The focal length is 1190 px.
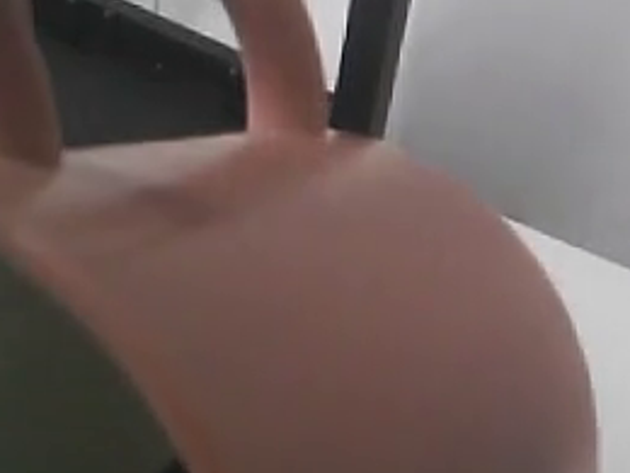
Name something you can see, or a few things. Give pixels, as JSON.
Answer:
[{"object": "mug", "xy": [384, 394]}]

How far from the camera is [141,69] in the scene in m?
0.290

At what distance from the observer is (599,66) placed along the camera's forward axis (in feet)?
1.894

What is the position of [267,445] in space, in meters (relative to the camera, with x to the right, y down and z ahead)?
(-0.004, 0.017, 0.098)

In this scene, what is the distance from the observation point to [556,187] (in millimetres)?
626

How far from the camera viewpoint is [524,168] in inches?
24.77

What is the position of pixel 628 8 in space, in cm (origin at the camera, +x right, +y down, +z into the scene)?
(14.9, -10.8, 55.4)

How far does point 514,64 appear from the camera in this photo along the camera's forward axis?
1.963ft

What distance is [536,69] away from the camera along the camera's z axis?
59.4cm

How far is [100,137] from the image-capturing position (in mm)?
265

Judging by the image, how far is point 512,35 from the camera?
590 mm
